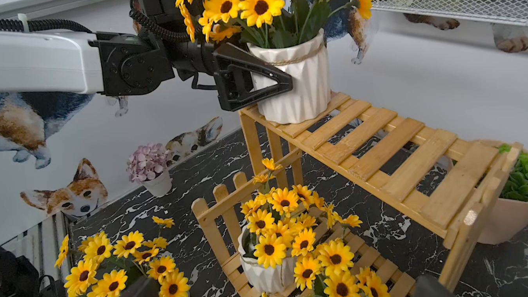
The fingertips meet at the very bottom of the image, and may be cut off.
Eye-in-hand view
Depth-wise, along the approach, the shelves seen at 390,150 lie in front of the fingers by 15.3 centimeters.
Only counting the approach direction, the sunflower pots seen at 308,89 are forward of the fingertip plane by 21.9 centimeters.
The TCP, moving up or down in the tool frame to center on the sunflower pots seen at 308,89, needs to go 0.5 centimeters up.
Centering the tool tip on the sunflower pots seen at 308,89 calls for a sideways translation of 2.2 centimeters to the right.
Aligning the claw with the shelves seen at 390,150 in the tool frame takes 9.4 centimeters to the right and 2.9 centimeters down.
